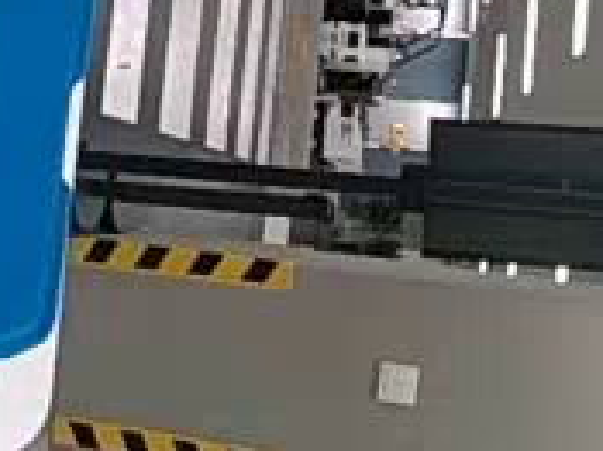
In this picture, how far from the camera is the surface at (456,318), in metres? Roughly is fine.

2.50 metres

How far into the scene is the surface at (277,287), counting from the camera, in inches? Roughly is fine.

101 inches

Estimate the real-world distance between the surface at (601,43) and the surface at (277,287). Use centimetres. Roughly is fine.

465 centimetres

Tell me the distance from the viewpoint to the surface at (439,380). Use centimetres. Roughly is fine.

251 centimetres

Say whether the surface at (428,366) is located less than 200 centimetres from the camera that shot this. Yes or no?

no

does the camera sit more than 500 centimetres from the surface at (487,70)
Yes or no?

yes

